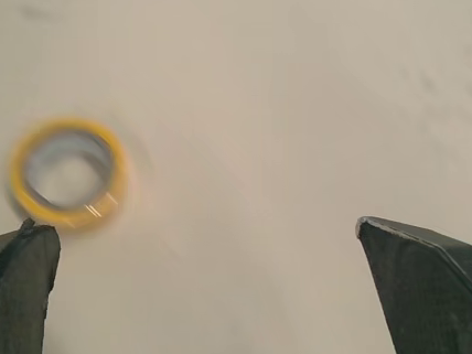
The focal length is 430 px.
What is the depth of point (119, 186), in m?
0.182
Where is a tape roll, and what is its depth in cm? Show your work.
Position in the image: (88, 139)
Edges: (10, 174), (126, 174)
Size in pixels = 126 - 10 = 116 px
Actual size ≈ 4.7 cm
Depth = focal length × actual size / size in pixels = 430 × 4.7 / 116 = 17.4 cm
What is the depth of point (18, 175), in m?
0.175
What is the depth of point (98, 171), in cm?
18.7
